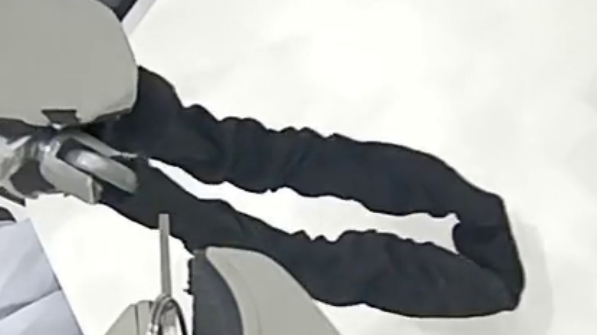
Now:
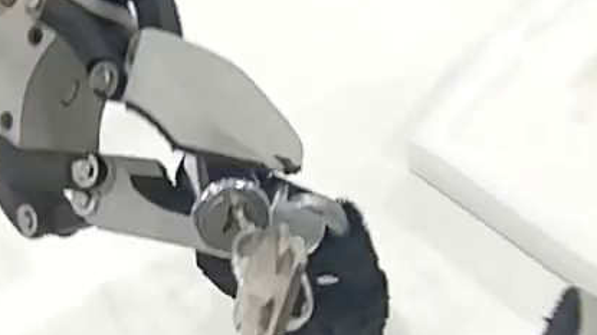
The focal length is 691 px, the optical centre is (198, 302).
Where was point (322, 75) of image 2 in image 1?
[519, 12]
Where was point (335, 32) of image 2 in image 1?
out of view
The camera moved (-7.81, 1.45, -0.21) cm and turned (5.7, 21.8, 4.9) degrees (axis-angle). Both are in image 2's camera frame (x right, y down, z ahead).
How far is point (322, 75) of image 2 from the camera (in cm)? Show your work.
In image 1: (519, 12)
Lens distortion: too large to triangulate
Estimated depth ≈ 50.6 cm
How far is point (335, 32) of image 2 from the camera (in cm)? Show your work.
In image 1: out of view, so can't triangulate
Estimated depth ≈ 51.3 cm
